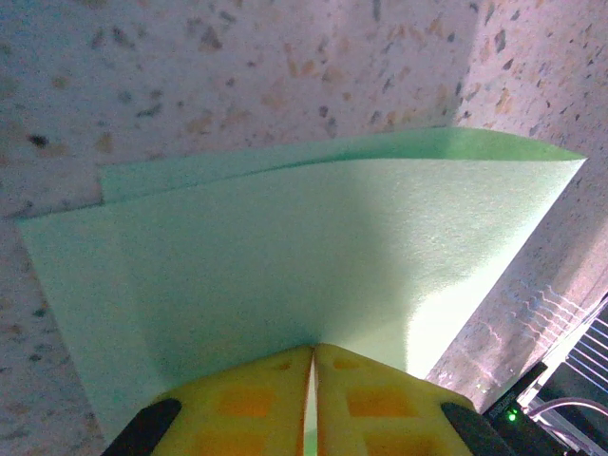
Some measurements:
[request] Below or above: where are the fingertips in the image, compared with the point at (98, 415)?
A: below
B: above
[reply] B: above
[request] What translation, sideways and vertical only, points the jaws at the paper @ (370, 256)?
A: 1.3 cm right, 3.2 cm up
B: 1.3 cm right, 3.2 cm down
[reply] A: 1.3 cm right, 3.2 cm up
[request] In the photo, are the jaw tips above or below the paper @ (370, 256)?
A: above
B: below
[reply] B: below
